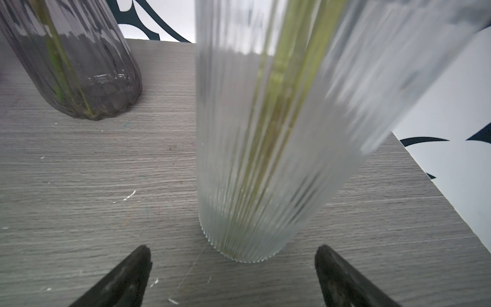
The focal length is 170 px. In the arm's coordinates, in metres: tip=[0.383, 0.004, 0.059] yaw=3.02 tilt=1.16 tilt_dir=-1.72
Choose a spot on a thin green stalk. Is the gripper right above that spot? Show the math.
Thin green stalk: pixel (57, 61)
Spot straight below the gripper: (231, 268)
Error right in the image ≈ -0.160 m
Error up in the image ≈ 0.142 m
Image right, in the arm's axes = (cos(yaw), sin(yaw)) = (cos(3.02), sin(3.02)) = (-0.993, 0.121)
Image up, in the arm's axes = (-sin(yaw), cos(yaw)) = (-0.121, -0.993)
Move = error right × image right + error up × image up = -0.160 × (-0.993, 0.121) + 0.142 × (-0.121, -0.993) = (0.142, -0.160) m
New position = tip + move = (0.383, 0.004) + (0.142, -0.160) = (0.525, -0.156) m
Length of the move = √(0.142² + (-0.160)²) = 0.214 m
Lined up (within 0.02 m)? 0.214 ≥ 0.02, so no
